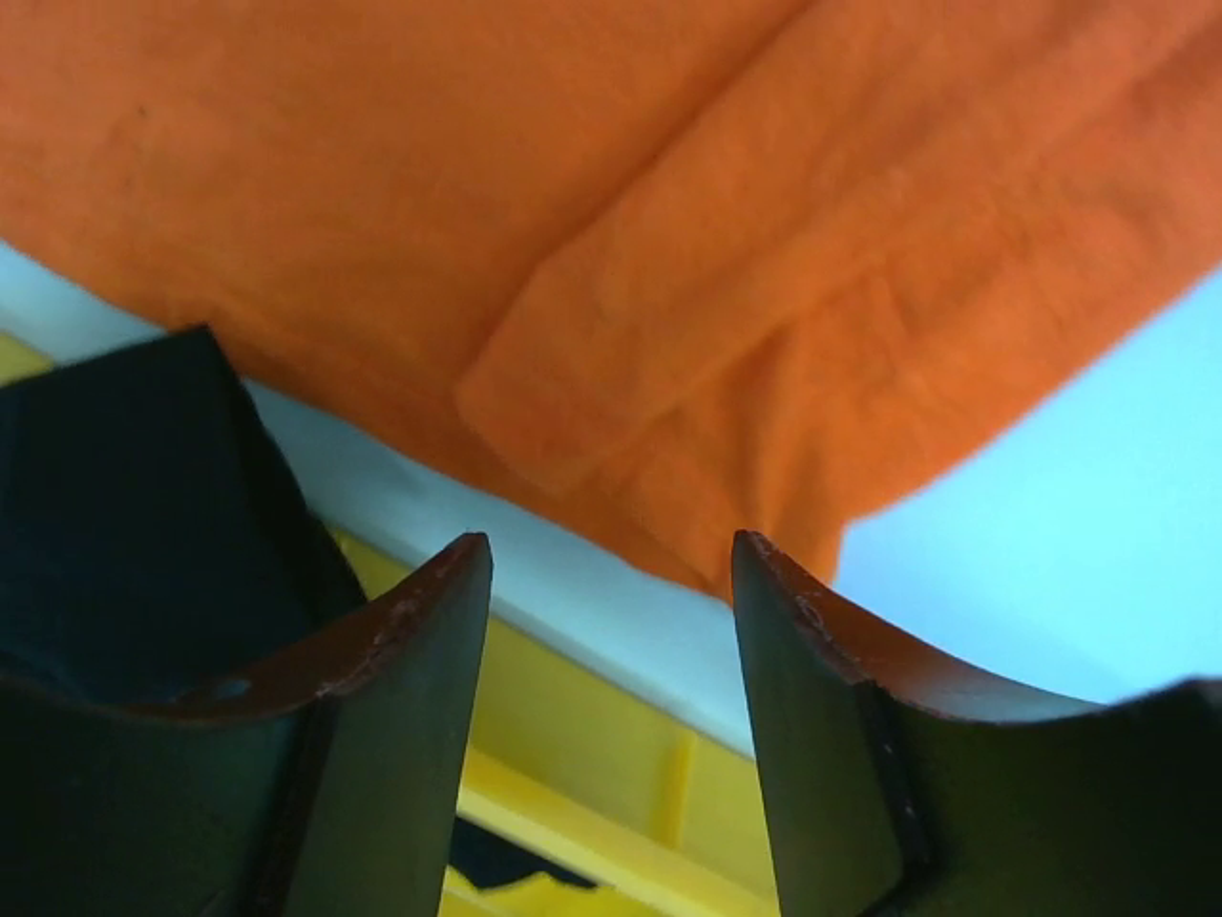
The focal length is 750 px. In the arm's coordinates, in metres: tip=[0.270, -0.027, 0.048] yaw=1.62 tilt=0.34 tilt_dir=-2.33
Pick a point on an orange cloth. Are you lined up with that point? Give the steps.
Orange cloth: at (684, 272)
Where the gripper would land: (644, 443)
Error right in the image ≈ 0.007 m
Error up in the image ≈ 0.044 m
Image right, in the arm's axes = (cos(yaw), sin(yaw)) = (cos(1.62), sin(1.62)) = (-0.049, 0.999)
Image up, in the arm's axes = (-sin(yaw), cos(yaw)) = (-0.999, -0.049)
Move = error right × image right + error up × image up = 0.007 × (-0.049, 0.999) + 0.044 × (-0.999, -0.049) = (-0.044, 0.005) m
Goal = tip + move = (0.270, -0.027) + (-0.044, 0.005) = (0.226, -0.022) m
Distance to move = √((-0.044)² + 0.005²) = 0.044 m
Lined up (within 0.02 m)? 0.044 ≥ 0.02, so no
